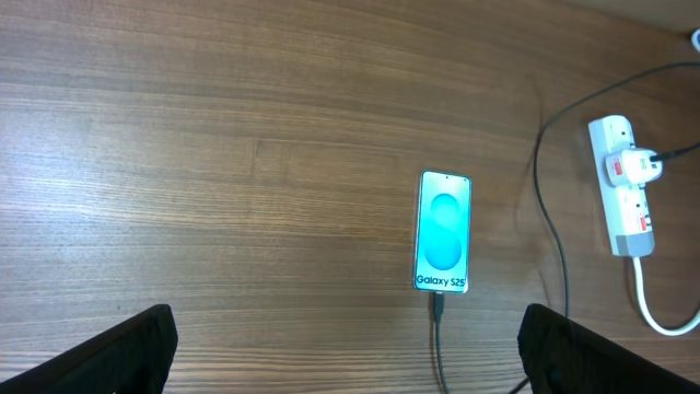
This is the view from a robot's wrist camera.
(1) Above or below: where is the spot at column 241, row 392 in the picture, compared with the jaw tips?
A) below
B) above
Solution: A)
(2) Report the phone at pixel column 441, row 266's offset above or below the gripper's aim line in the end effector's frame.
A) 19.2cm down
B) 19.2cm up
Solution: A)
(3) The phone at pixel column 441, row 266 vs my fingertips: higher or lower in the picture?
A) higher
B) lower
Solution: A)
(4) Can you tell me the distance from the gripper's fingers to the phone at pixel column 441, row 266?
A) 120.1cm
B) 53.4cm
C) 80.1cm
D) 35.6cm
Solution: D)
